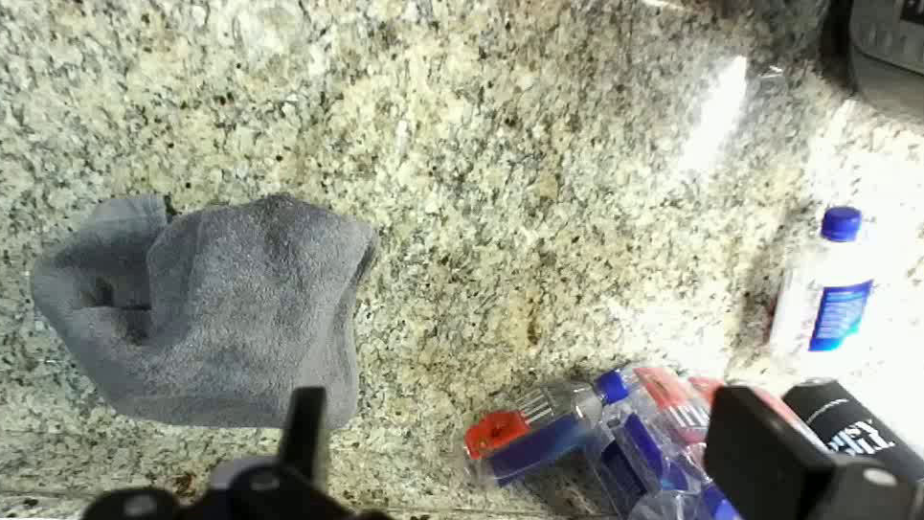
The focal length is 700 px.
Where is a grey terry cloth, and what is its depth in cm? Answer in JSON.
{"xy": [197, 305], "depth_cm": 47.6}
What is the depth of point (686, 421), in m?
0.671
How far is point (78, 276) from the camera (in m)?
0.545
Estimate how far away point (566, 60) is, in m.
0.552
